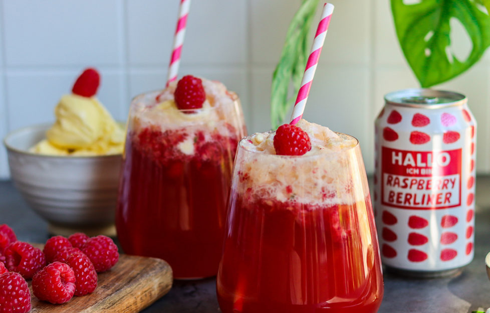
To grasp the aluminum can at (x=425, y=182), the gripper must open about 6 cm.
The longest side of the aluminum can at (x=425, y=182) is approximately 11 cm.
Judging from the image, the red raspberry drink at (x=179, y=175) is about 12 cm long.
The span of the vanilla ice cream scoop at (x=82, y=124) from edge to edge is 5 cm.
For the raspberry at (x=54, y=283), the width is 2 cm.
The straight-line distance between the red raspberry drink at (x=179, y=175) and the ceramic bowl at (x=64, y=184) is 12 cm.
